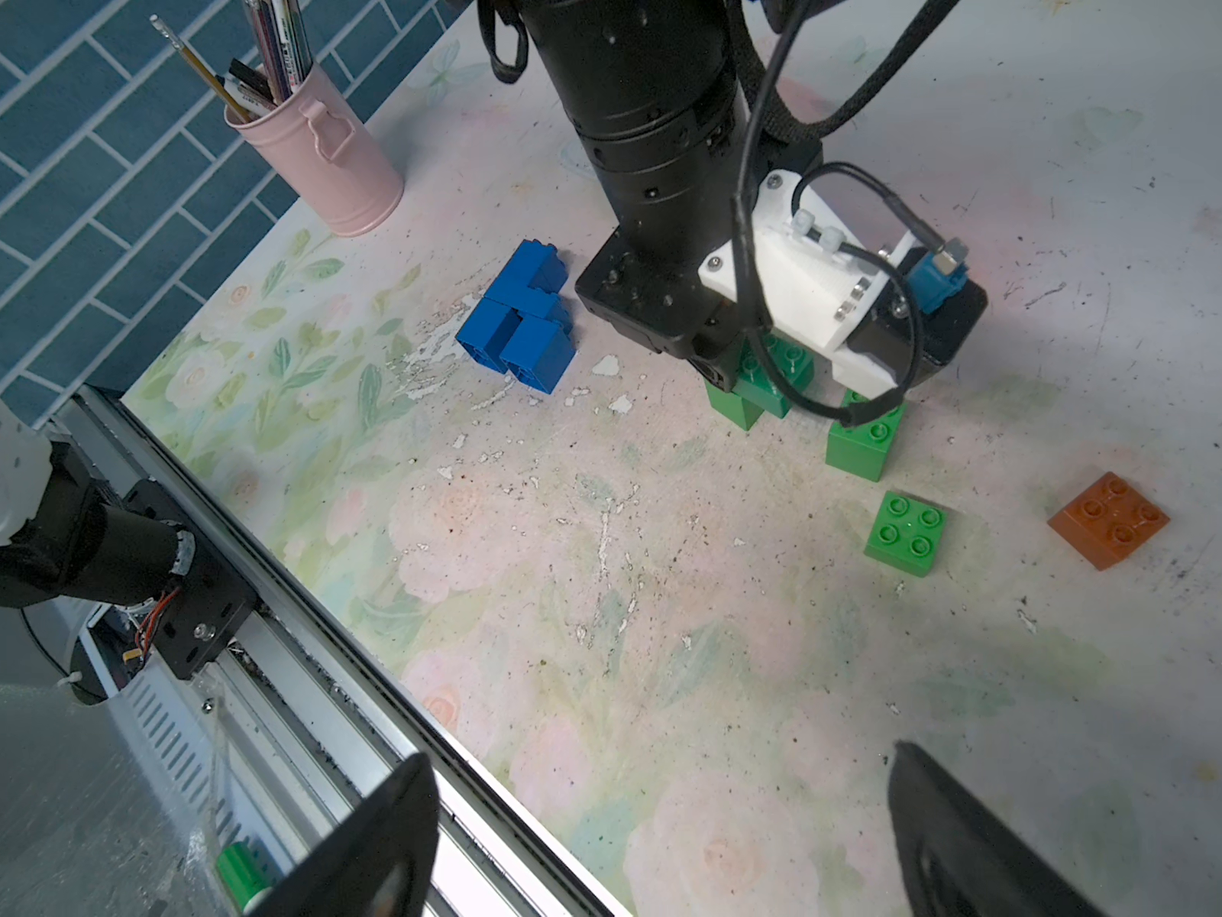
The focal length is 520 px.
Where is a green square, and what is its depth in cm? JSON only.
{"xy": [910, 523], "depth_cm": 27.1}
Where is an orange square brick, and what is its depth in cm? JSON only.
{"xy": [1108, 520], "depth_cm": 24.7}
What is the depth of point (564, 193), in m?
0.471
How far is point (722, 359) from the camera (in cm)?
23.1
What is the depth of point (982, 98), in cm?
38.1
